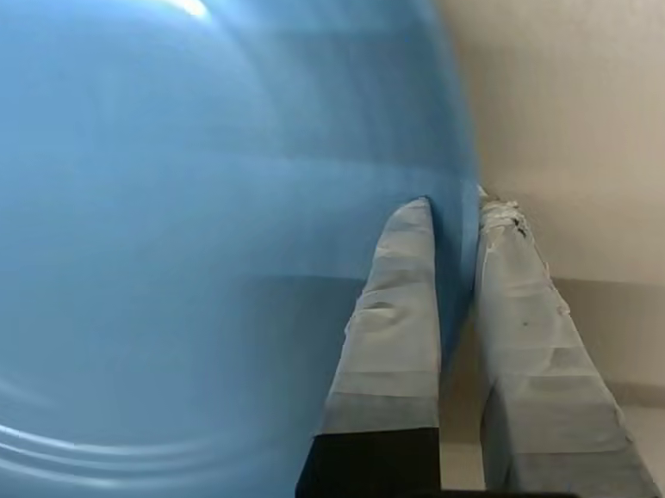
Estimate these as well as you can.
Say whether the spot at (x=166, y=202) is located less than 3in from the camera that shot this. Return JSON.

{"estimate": false}

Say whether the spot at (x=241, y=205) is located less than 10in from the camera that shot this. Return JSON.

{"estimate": true}

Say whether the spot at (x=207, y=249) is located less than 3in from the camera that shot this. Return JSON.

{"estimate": false}

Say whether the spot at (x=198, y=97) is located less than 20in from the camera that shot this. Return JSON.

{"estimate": true}

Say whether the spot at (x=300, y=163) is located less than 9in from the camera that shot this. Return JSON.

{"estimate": true}

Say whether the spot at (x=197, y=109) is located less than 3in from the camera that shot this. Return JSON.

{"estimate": false}

